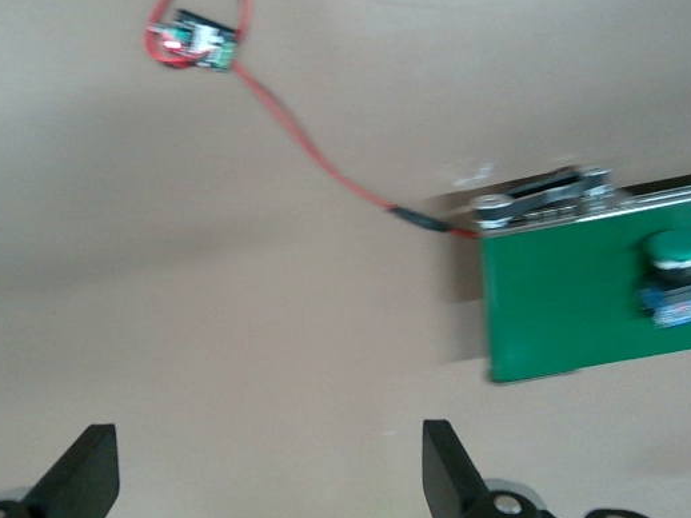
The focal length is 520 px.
left shift needed to align gripper with the green button at <672, 244>? True or false?
False.
What's the end-effector-frame vertical offset between the gripper's line and the green button at <672, 244>? (in mm) Just the number. Positive means up.
34
you're the gripper. is the small circuit board at <196, 38> less than 180mm from your fingertips? True or false?
False.
